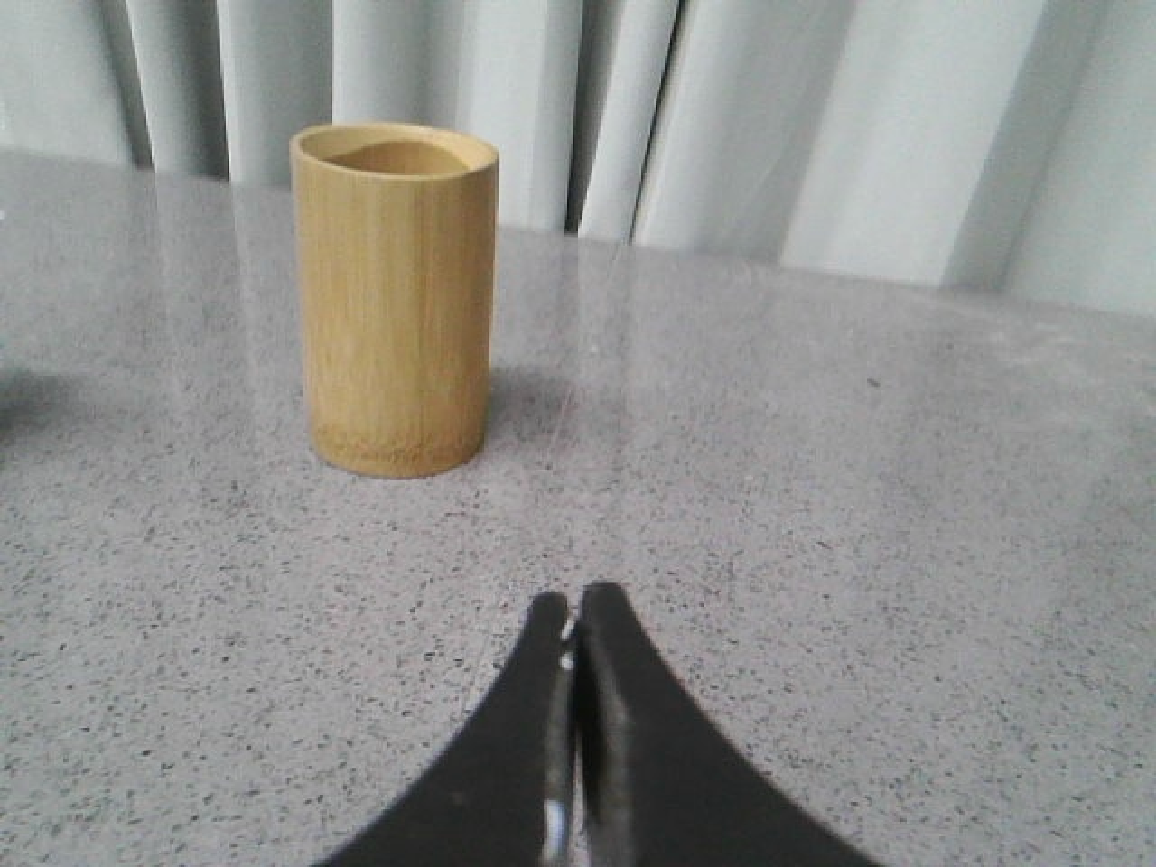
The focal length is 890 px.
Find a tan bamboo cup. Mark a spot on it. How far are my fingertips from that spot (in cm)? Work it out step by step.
Where the fingertips would meet: at (594, 656), depth ~ 11.7 cm
Tan bamboo cup: at (394, 298), depth ~ 33.6 cm
Forward = object depth - fingertip depth = 33.6 - 11.7 = 21.9 cm
Right of the fingertips ~ -7.0 cm
Down from the fingertips ~ -7.5 cm
Distance = sqrt(forward**2 + right**2 + down**2) = sqrt(21.9**2 + (-7.0)**2 + (-7.5)**2) = 24.2 cm
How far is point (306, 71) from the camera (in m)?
0.70
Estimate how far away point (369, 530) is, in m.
0.34
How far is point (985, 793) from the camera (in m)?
0.27
